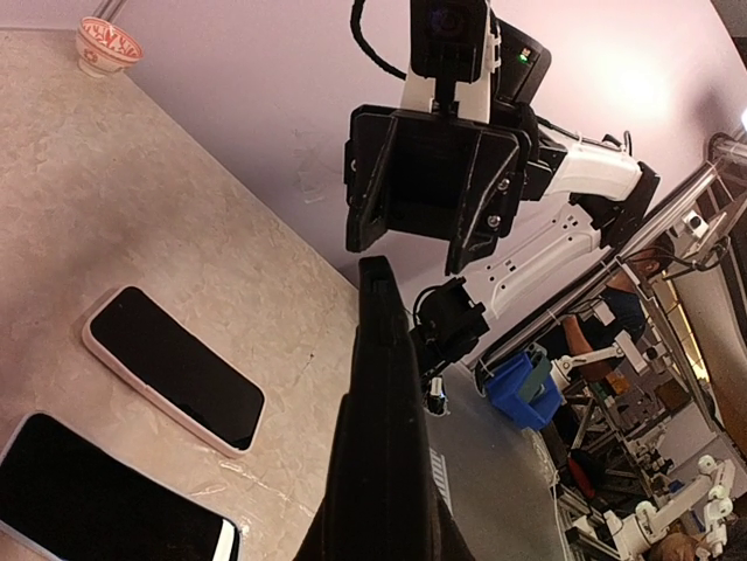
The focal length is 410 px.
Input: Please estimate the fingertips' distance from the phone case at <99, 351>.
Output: 23.1cm
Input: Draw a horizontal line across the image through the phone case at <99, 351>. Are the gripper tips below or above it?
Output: below
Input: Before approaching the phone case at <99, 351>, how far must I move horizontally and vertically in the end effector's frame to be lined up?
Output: left 18.5cm, down 5.7cm
